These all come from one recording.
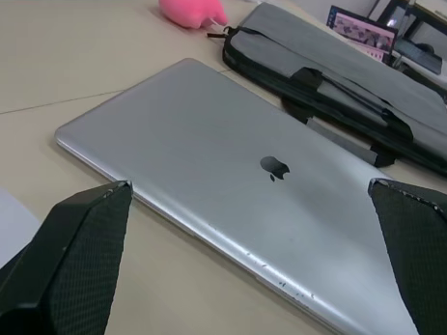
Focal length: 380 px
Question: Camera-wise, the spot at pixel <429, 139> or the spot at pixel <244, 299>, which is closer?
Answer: The spot at pixel <244, 299>.

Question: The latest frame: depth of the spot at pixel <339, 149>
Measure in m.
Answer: 0.437 m.

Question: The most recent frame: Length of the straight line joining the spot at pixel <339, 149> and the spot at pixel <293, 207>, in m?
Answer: 0.133 m.

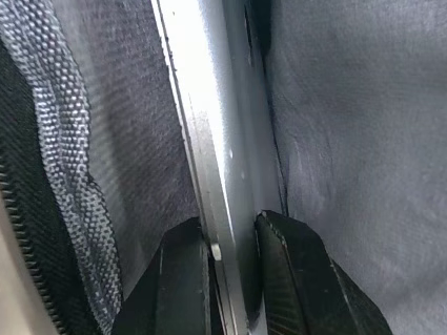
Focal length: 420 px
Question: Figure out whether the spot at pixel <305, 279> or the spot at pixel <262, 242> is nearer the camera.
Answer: The spot at pixel <305, 279>.

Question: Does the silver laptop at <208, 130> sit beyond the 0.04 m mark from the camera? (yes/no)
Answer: Yes.

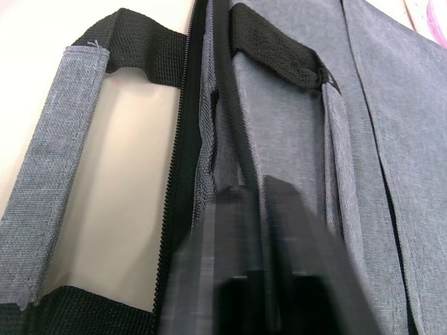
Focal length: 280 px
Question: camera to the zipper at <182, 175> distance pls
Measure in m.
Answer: 0.103 m.

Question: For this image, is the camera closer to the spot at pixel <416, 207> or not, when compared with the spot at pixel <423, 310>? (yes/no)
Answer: No.

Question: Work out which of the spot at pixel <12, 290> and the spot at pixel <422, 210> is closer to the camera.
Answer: The spot at pixel <12, 290>.

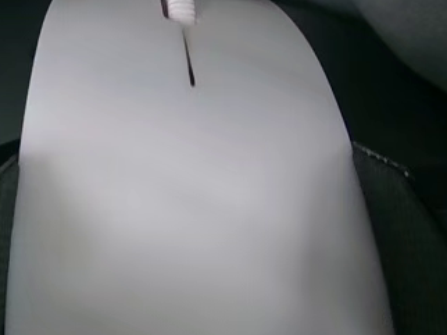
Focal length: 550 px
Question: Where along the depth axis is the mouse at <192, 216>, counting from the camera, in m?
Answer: 0.077 m.

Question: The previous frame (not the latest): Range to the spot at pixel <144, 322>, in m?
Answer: 0.084 m.

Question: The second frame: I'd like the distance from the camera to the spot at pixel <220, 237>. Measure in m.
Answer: 0.078 m.

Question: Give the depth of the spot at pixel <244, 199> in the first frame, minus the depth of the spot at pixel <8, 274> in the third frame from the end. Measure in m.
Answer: 0.244 m.

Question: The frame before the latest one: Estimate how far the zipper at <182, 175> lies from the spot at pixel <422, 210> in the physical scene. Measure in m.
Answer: 0.126 m.

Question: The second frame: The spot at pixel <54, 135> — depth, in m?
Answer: 0.077 m.

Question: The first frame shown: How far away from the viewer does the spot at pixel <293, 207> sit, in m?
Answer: 0.339 m.

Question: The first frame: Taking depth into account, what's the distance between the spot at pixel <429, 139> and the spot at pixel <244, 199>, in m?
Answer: 0.320 m.

